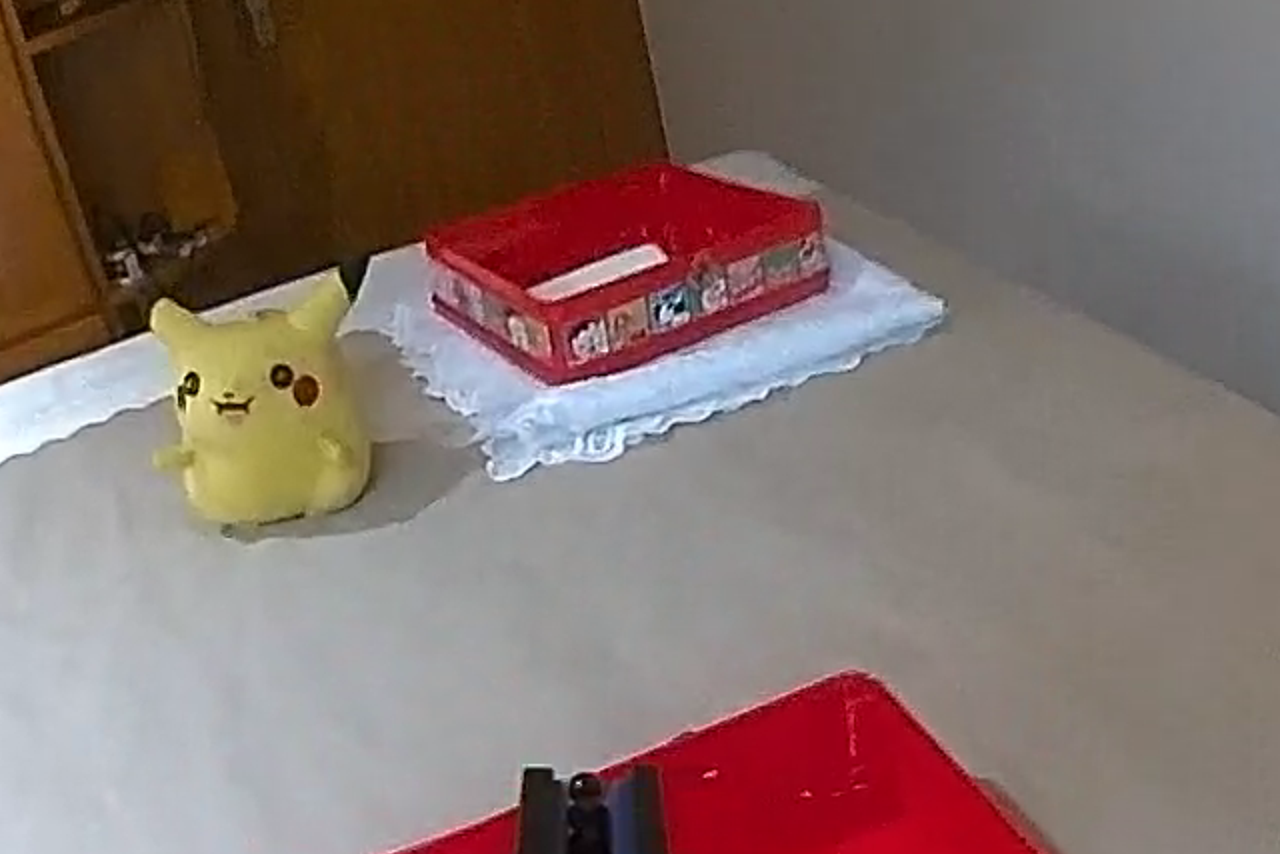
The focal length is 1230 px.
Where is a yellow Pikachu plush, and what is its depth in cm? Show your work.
Position in the image: (261, 417)
Edge pixels: (246, 304), (278, 527)
Apparent size = √((278 - 246)² + (527 - 304)²) = 225 px
Actual size ≈ 14.6 cm
Distance = focal length · actual size / apparent size = 1230 · 14.6 / 225 = 79.8 cm
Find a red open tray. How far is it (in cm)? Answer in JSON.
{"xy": [797, 797], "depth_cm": 49.4}
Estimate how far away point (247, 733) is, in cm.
62.1
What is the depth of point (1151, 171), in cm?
139.5
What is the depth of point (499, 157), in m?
2.86
